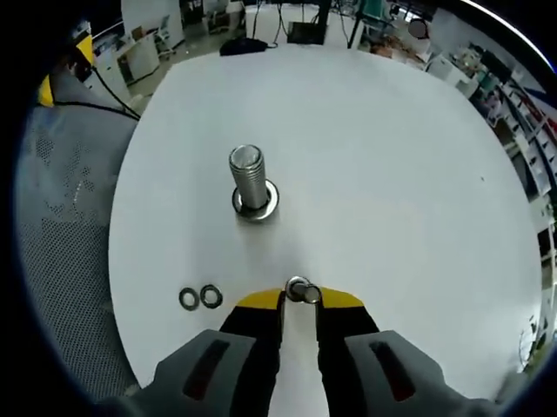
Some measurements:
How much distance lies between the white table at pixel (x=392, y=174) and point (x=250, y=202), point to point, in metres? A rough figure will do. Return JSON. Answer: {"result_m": 0.16}
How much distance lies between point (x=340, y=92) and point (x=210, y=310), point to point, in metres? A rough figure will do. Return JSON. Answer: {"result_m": 0.32}
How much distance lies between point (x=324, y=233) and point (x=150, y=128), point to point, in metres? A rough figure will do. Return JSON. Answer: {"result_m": 0.28}
